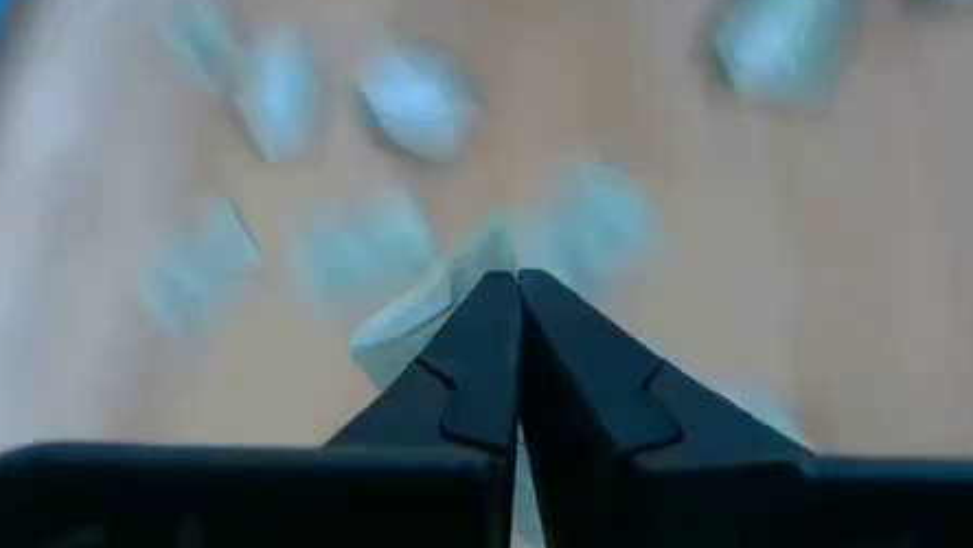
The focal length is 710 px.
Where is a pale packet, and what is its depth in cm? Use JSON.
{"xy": [415, 323], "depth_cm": 26.7}
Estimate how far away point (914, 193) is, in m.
0.220
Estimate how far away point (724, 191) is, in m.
0.243
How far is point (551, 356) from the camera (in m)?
0.077
